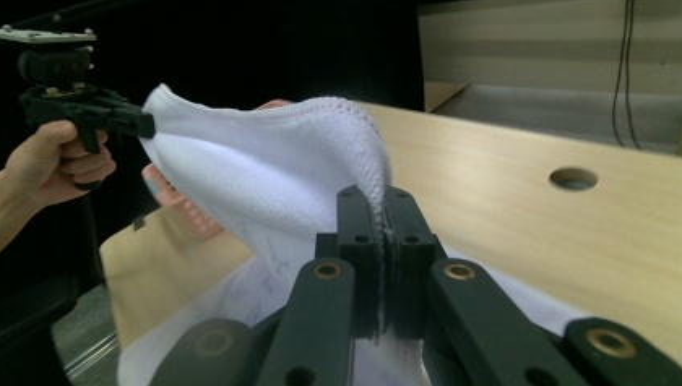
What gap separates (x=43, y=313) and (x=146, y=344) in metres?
0.150

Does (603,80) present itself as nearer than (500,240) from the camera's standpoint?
No

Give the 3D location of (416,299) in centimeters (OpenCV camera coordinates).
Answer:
(1.6, 2.3, 7.6)

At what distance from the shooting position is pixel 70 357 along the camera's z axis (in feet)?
4.475

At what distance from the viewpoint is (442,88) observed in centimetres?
215.3

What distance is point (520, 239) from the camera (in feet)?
1.223

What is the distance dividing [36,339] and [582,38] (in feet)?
5.598

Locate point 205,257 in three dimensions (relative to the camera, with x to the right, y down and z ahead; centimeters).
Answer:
(-19.6, 9.3, 50.9)

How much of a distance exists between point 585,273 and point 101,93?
1.699 ft

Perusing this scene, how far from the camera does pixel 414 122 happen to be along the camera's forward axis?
0.661 m

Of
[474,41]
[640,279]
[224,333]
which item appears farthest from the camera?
[474,41]

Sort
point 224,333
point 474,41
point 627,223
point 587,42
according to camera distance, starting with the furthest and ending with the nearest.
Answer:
point 474,41, point 587,42, point 627,223, point 224,333

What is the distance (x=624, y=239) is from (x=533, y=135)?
0.736 ft

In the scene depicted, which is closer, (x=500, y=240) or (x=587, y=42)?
(x=500, y=240)

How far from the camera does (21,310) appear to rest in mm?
436

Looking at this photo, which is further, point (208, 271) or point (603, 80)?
point (603, 80)

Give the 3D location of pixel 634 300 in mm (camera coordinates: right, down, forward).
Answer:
(241, 89, 289)

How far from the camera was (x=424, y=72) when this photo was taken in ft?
6.263

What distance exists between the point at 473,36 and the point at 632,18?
1.905ft

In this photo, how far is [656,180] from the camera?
0.384 meters

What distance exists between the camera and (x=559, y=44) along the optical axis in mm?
1353

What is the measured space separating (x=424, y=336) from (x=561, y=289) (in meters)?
0.304

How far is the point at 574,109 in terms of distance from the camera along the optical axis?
1.697m
